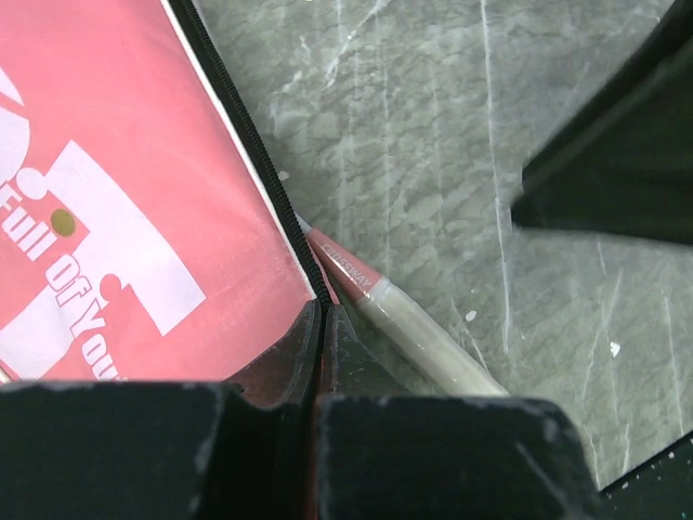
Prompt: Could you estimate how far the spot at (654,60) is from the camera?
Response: 0.152 meters

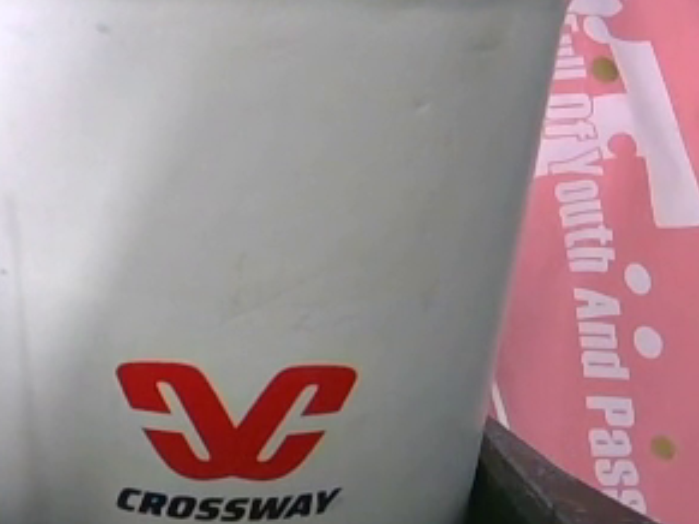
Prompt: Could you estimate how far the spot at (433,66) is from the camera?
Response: 0.075 meters

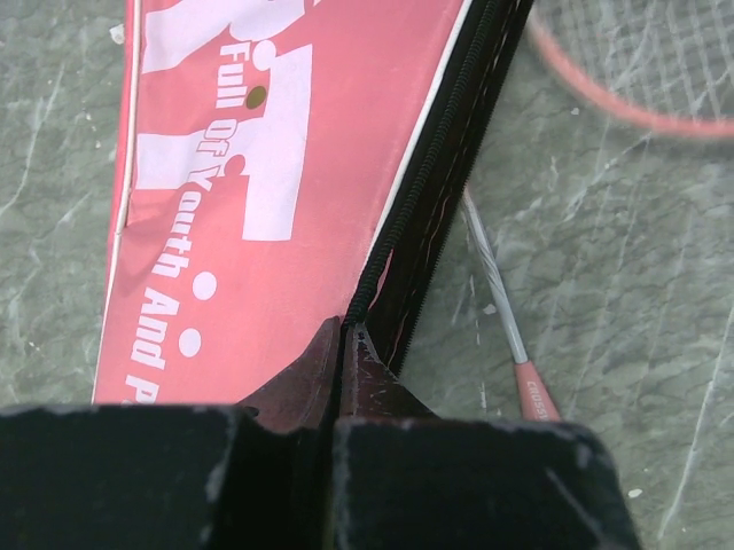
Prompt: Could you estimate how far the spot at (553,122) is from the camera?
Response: 0.251 meters

